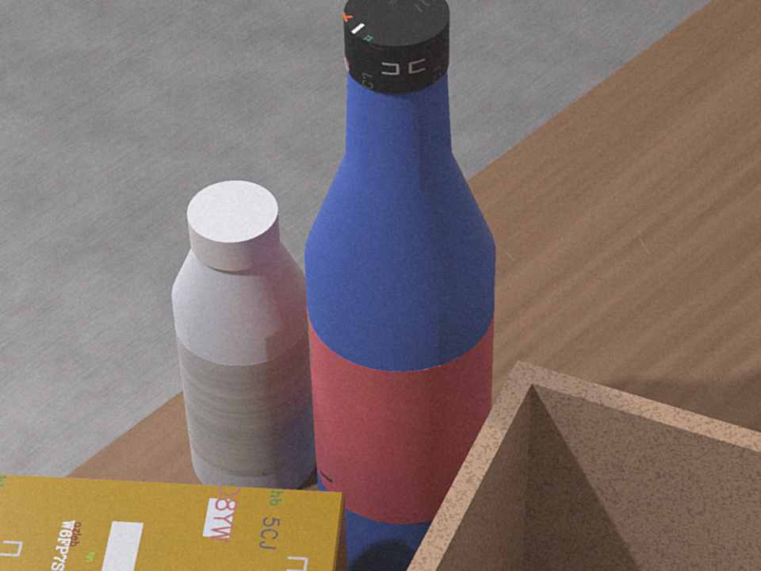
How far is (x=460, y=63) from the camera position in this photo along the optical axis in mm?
2066

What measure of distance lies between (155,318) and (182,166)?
0.657 feet

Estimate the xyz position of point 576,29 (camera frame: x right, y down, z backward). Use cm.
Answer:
(19.9, -25.9, -210.2)

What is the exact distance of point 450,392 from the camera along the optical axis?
25.86 inches

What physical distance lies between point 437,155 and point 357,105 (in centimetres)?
2.9

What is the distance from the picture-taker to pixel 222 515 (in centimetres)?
66.8

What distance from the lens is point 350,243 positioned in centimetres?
62.3

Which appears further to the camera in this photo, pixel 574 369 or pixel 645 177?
pixel 645 177

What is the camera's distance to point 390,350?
0.637m

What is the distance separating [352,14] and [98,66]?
59.93 inches

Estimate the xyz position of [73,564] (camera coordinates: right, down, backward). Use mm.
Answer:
(-97, 88, -655)

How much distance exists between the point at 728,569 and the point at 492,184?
266 mm

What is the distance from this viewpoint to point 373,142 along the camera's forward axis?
0.600 meters

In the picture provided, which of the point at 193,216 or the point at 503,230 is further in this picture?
the point at 503,230

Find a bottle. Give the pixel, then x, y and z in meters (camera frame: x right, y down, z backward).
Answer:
(243,343), at (-0.046, 0.020, -0.697)

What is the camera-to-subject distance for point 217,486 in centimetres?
67.7

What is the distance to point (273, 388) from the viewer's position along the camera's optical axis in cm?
71.6

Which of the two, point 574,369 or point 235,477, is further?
point 574,369
